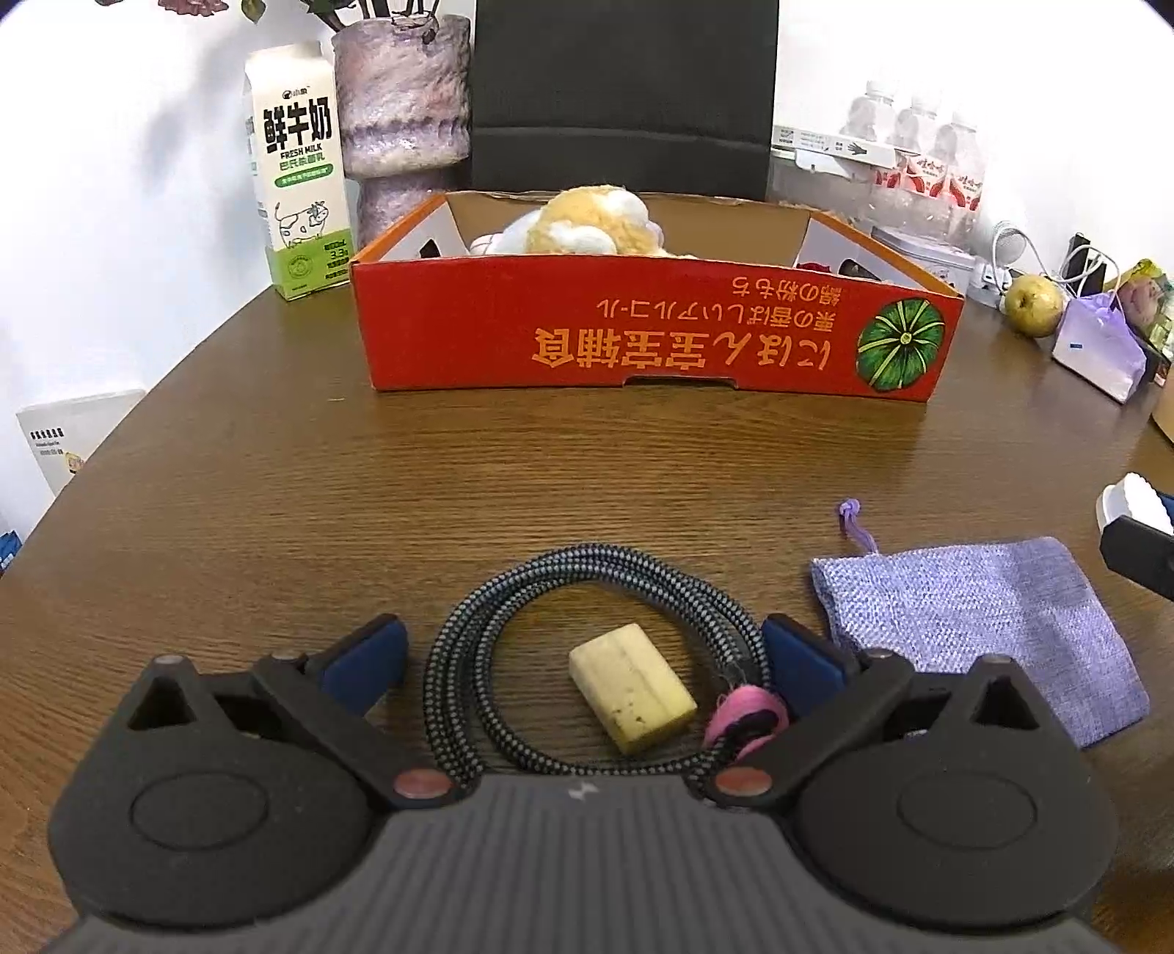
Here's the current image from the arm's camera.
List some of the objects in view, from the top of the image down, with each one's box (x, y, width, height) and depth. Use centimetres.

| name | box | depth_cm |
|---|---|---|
| black rectangular panel | [471, 0, 308, 199] | 35.8 |
| gray stone vase | [333, 15, 137, 230] | 33.0 |
| milk carton | [245, 42, 108, 257] | 33.2 |
| clear plastic bottle | [840, 80, 56, 63] | 41.8 |
| clear plastic bottle | [930, 112, 56, 135] | 41.7 |
| white box | [772, 125, 127, 45] | 38.8 |
| plush toy | [470, 186, 203, 71] | 22.6 |
| red cardboard box | [351, 192, 612, 209] | 23.9 |
| coiled black rope | [423, 543, 347, 242] | 13.7 |
| beige rectangular block | [569, 624, 128, 131] | 12.7 |

